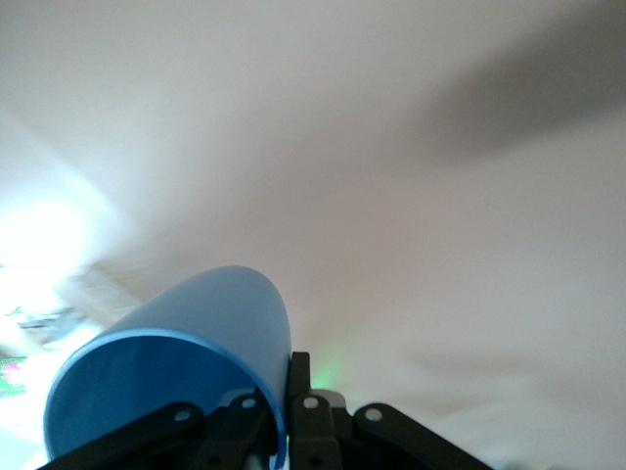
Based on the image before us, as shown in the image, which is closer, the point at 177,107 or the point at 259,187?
the point at 177,107

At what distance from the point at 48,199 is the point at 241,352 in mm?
821

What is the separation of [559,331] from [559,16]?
37.1cm

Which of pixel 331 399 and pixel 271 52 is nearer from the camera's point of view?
pixel 331 399

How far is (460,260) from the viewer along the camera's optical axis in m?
0.450

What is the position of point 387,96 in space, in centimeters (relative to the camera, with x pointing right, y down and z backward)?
(6.5, -12.6, -33.9)

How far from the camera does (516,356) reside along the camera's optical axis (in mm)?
532

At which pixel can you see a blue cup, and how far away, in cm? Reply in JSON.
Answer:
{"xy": [211, 328], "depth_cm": 11.4}

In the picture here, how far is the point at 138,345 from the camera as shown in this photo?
6.64 inches

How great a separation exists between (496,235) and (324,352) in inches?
17.77

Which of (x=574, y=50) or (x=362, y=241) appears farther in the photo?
(x=362, y=241)

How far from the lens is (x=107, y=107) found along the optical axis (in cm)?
48.6

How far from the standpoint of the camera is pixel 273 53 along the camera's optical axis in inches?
13.83

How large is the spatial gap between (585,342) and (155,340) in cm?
50.8

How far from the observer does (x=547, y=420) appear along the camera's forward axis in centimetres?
60.9

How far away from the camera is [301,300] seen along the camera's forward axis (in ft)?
2.095

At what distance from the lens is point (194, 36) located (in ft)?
1.210

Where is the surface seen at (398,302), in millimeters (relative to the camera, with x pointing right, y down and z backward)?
(119, 94, -545)
